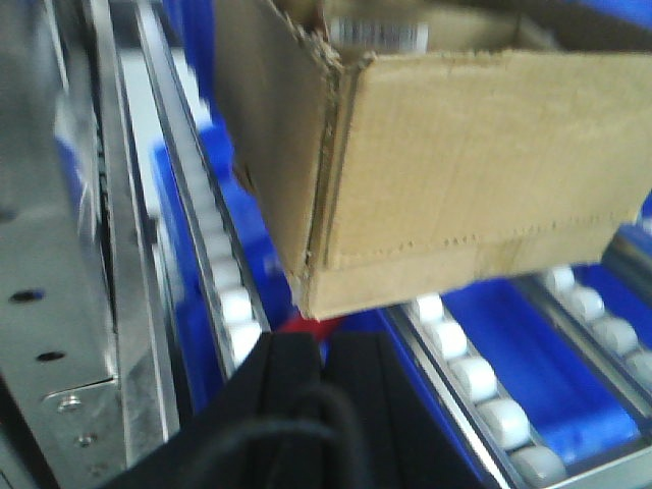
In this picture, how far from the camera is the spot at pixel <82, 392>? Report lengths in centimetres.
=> 27.4
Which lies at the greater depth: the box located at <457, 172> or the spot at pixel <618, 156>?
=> spot at pixel <618, 156>
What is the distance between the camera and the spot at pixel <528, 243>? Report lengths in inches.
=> 16.2
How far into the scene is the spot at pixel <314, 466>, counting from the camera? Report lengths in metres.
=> 0.072
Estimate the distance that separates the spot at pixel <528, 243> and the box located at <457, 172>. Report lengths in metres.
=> 0.127
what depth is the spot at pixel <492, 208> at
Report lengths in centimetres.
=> 36.1
